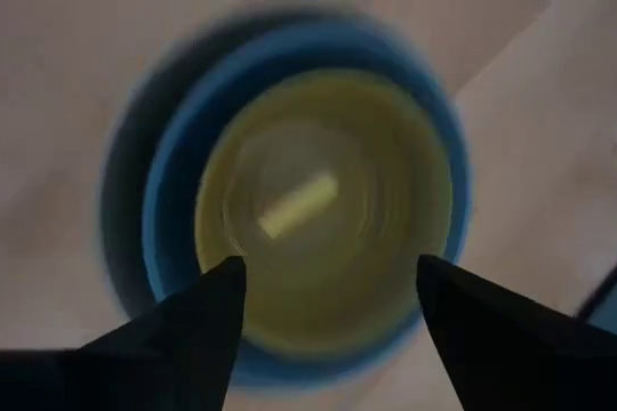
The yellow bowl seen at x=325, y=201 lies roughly 9.5 cm from the fingertips.
